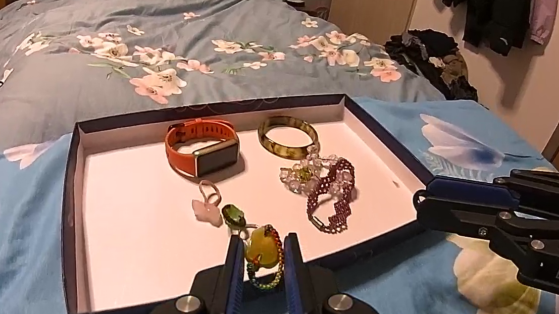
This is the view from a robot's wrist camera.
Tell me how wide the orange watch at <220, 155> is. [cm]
around 6.3 cm
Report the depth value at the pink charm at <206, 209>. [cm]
around 22.3 cm
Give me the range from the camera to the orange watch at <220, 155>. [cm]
around 25.7 cm
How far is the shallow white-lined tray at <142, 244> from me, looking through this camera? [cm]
around 20.0 cm
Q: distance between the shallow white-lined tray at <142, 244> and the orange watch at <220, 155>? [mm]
around 98 mm
